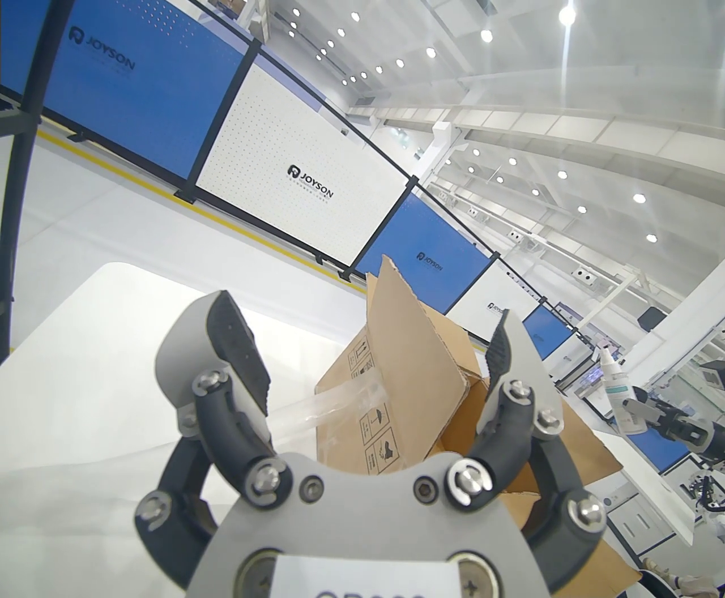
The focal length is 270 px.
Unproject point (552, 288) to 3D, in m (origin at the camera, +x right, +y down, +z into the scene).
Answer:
(5.527, -0.330, 8.070)

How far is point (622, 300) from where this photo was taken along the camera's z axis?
22.718ft

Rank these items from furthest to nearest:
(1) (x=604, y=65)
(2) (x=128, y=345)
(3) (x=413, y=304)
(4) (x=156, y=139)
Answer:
(1) (x=604, y=65), (4) (x=156, y=139), (2) (x=128, y=345), (3) (x=413, y=304)

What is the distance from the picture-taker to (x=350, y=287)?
2678mm

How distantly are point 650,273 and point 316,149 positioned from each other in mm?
9426

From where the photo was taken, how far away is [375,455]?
284 millimetres

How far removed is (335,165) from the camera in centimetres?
214.5

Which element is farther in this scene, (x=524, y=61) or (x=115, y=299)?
(x=524, y=61)

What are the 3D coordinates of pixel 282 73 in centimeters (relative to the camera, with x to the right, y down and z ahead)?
(-58.3, -150.3, 172.6)

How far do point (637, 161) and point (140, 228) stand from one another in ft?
31.557

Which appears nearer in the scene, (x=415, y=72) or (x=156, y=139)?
(x=156, y=139)

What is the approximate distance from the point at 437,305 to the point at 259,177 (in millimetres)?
2375

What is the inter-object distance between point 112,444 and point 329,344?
0.399m

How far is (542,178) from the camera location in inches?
332.46

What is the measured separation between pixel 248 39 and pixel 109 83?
90.6cm

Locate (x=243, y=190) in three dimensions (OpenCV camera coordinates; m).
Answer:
(-0.986, -0.850, 2.067)

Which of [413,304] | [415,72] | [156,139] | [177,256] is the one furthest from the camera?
[415,72]

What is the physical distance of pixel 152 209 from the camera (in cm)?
162.5

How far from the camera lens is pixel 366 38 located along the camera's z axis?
8126 mm

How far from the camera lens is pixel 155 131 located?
172.0 centimetres

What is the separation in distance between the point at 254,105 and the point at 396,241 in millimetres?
1588

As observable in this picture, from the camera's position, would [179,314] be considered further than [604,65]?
No

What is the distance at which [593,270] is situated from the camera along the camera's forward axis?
760.5 cm
